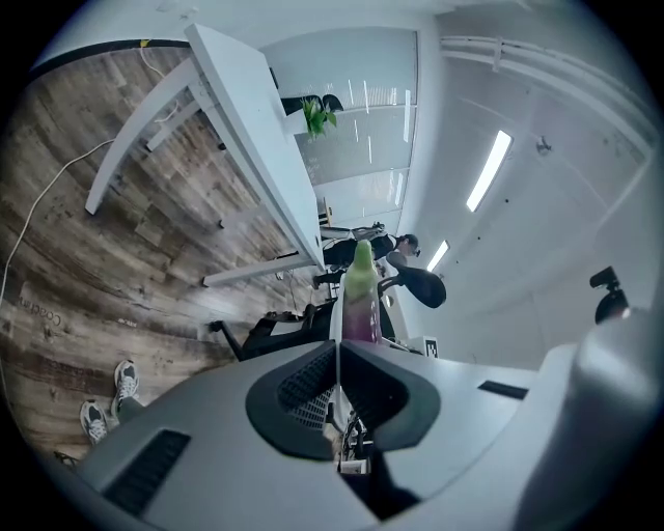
Estimate depth: the surface at (376, 361). Use inches.

~2.9 in

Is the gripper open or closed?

The gripper looks closed or nearly closed, with its two dark jaws almost meeting in the middle.

Can you tell if the surface at (404, 231) is closer to the camera than the surface at (280, 339)?

No

What's the difference between how far the surface at (405, 278) is and how far the eggplant at (360, 296) is from the camera? Use inches.

~17.0 in

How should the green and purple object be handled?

Hold it gently but firmly around its middle so it isn't squashed or dropped.

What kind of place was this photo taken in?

It was taken in an indoor room with white walls, a wood-look floor and bright ceiling lights.

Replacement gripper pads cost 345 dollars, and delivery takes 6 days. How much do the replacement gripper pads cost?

The replacement gripper pads cost 345 dollars.

